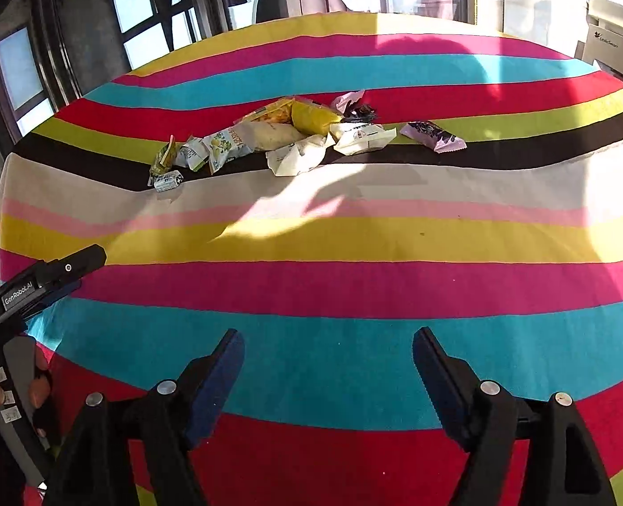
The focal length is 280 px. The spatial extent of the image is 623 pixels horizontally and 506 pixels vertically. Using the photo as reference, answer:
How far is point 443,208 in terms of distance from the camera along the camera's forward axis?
20.7cm

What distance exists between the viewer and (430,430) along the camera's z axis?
10.6 centimetres

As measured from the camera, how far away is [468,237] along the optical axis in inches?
7.21

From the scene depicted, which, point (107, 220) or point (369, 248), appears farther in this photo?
point (107, 220)

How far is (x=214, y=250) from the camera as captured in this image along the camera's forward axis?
215 millimetres

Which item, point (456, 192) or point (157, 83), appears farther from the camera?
point (157, 83)

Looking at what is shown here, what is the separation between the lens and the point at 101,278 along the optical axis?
0.723 feet

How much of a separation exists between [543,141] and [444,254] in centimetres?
22.5

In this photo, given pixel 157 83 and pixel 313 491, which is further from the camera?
pixel 157 83

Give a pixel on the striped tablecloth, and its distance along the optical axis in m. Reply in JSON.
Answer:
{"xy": [373, 287], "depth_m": 0.169}

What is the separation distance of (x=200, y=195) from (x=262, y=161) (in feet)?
0.27

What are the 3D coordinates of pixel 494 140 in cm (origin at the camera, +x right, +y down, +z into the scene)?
(21.0, -13.4, 24.9)

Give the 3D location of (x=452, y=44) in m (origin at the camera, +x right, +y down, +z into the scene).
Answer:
(0.204, -0.319, 0.285)

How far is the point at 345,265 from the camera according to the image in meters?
0.18

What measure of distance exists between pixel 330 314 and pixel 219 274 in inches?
3.56

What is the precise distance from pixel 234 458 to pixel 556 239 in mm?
284

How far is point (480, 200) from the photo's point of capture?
20.9cm

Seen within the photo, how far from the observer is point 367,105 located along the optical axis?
0.30 metres
